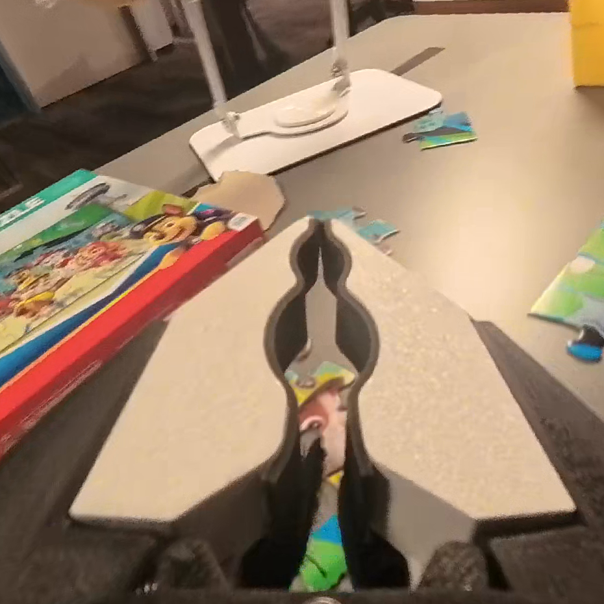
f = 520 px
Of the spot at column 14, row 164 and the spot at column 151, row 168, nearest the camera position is the spot at column 151, row 168.
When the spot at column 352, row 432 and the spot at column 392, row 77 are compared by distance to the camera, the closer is the spot at column 352, row 432.
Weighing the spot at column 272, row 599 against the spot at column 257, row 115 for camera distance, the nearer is the spot at column 272, row 599.
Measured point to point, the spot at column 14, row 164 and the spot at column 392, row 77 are 286.3 cm apart.
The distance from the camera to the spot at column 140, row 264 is 30.4 cm.
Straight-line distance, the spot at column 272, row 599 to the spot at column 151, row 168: 51.0 cm.
